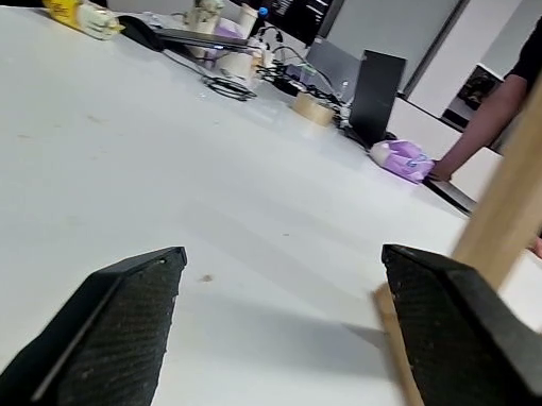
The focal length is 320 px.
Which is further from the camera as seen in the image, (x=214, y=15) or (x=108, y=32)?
(x=214, y=15)

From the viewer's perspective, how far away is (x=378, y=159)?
2.656 feet

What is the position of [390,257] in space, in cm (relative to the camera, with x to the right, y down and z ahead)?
(3.6, 1.7, 9.7)

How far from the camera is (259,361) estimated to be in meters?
0.154

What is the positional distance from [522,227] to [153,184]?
23.5 cm

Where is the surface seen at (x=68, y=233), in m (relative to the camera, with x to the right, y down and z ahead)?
(-0.107, 0.016, 0.172)

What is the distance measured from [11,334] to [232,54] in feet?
2.911

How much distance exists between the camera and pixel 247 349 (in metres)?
0.158

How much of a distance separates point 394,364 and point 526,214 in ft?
0.373

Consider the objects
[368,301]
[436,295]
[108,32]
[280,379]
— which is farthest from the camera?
[108,32]

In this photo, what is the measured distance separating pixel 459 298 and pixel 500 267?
0.132 metres

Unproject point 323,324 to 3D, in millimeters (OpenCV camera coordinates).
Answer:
(34, 78, 199)

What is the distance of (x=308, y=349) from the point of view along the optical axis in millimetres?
176

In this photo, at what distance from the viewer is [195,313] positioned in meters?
0.162

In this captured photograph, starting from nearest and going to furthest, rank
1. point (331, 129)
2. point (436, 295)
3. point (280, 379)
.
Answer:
point (436, 295) → point (280, 379) → point (331, 129)

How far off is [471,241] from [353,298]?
3.77 inches

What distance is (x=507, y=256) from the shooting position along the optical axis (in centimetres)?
16.3

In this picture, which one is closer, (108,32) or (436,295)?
(436,295)

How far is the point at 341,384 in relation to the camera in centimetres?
16.4

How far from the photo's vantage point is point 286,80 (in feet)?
3.881

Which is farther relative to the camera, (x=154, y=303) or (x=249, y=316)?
(x=249, y=316)

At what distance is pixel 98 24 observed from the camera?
537mm

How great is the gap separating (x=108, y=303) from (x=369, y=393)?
160 mm
